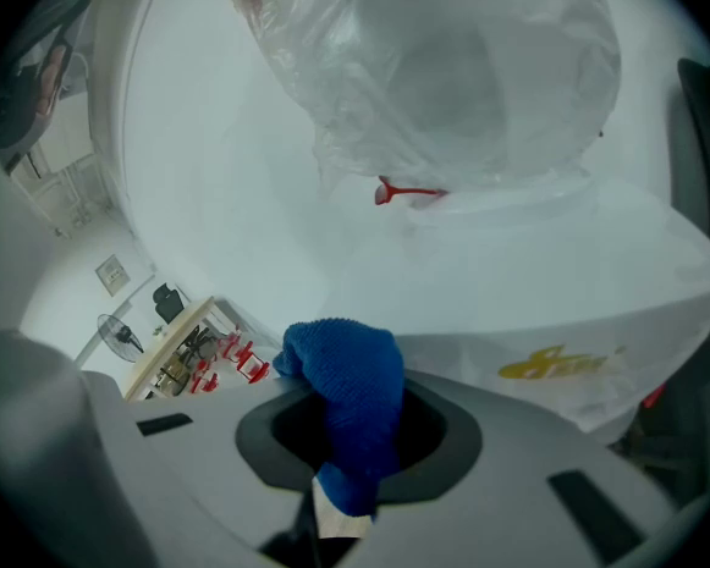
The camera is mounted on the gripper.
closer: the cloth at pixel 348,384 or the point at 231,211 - The cloth at pixel 348,384.
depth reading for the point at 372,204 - 31.7 centimeters.
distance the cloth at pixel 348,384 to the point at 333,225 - 36.0 centimeters.
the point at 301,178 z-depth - 34.0 centimeters.
